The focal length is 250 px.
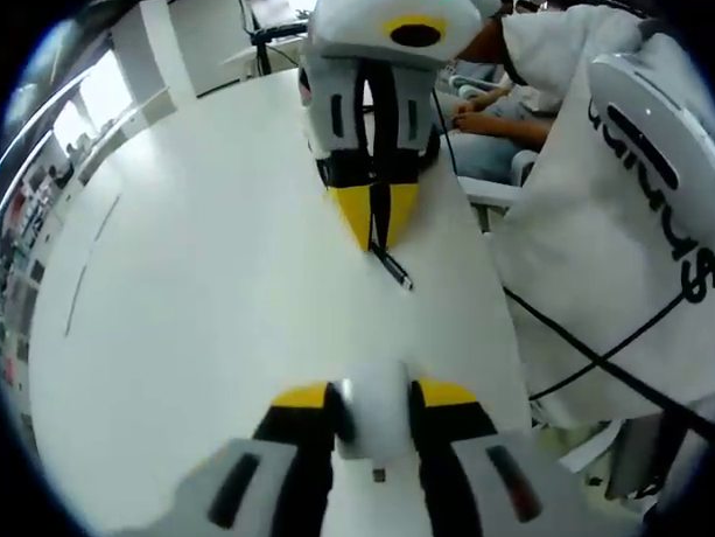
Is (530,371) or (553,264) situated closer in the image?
(553,264)

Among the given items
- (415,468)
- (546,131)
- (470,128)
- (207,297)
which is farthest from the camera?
(470,128)

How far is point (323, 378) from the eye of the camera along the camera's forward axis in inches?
5.35

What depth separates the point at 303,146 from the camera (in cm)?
25.7

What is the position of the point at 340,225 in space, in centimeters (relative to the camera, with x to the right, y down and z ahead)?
(-1.4, -3.3, 19.1)

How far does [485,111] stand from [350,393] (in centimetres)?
92.2

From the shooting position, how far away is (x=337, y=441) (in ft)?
0.297

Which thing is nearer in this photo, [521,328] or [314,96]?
[314,96]

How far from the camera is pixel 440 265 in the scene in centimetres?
16.6

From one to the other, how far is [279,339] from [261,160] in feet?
0.687

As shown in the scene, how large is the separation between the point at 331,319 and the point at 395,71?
0.163 m

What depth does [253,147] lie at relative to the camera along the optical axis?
0.896 feet

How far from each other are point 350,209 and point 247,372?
125mm

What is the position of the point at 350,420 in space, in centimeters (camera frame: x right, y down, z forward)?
(-0.4, 6.6, 9.2)

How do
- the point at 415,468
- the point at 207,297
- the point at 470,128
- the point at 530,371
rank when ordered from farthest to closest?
the point at 470,128 > the point at 530,371 > the point at 207,297 > the point at 415,468

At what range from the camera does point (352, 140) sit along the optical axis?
0.424 ft

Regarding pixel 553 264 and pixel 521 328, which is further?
pixel 521 328

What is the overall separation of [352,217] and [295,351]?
0.092 meters

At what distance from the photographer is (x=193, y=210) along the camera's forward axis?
0.225m

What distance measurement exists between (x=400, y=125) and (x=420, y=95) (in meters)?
0.027

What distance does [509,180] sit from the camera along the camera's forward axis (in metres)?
0.572

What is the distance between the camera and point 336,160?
0.132 meters

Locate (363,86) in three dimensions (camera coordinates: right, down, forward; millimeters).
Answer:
(2, -111, 121)
